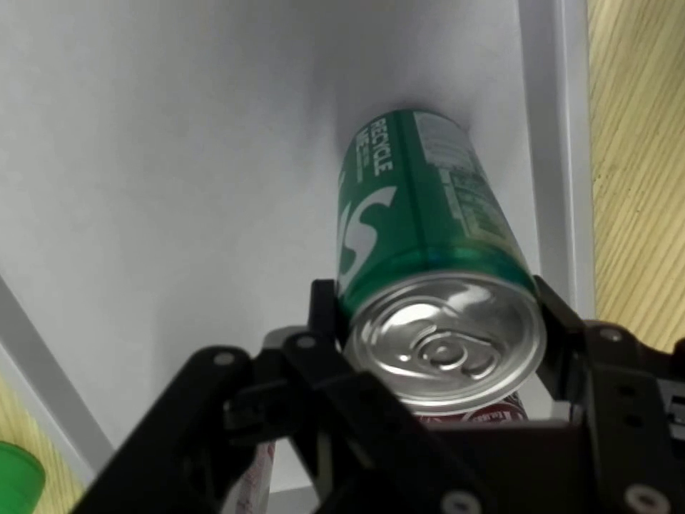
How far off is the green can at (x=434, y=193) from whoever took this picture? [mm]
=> It's about 157 millimeters away.
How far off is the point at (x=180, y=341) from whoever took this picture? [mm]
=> It's about 283 millimeters away.
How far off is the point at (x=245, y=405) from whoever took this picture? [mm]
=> It's about 108 millimeters away.
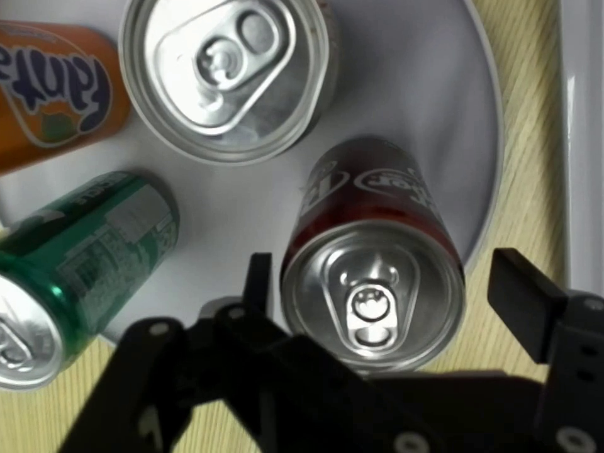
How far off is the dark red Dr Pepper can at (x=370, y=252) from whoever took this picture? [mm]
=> It's about 131 millimeters away.
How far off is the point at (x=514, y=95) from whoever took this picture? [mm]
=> It's about 207 millimeters away.
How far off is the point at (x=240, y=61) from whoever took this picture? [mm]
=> It's about 115 millimeters away.
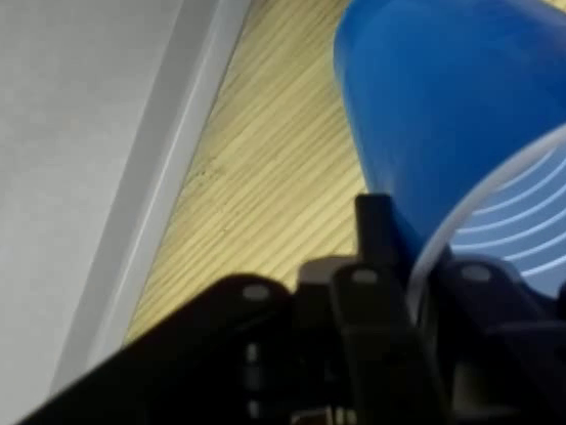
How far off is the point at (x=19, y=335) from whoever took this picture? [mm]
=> It's about 311 millimeters away.
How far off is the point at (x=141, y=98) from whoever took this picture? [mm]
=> It's about 270 millimeters away.
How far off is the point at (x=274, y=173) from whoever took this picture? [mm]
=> It's about 299 millimeters away.
